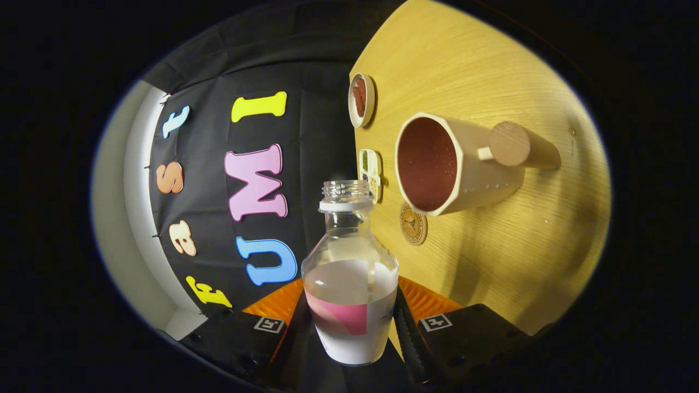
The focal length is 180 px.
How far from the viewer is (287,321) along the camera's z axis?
0.07 meters

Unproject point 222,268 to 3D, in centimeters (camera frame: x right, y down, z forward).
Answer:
(-70.5, 40.1, 70.5)

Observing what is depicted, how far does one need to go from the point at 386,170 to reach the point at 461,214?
0.27 m

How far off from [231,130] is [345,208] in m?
0.89

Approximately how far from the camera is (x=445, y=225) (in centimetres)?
23.6

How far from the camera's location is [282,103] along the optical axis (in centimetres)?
67.0

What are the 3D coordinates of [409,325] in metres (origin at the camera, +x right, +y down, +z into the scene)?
(0.029, 0.074, 0.070)

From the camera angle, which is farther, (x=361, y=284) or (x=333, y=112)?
(x=333, y=112)

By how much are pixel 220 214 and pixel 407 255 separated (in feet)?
2.68

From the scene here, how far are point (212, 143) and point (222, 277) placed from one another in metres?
0.82

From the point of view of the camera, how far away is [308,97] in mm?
689

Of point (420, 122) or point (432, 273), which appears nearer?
point (420, 122)

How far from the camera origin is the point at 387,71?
319 mm

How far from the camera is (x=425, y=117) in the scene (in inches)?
4.27

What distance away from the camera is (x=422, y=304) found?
89 mm

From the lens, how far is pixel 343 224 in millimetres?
102

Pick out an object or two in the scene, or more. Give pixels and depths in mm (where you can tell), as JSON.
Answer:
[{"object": "cup", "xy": [456, 164]}, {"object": "round coaster", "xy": [413, 223], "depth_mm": 321}, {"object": "bottle", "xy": [349, 278], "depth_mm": 90}, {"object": "table", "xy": [491, 71]}]

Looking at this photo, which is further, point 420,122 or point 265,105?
point 265,105
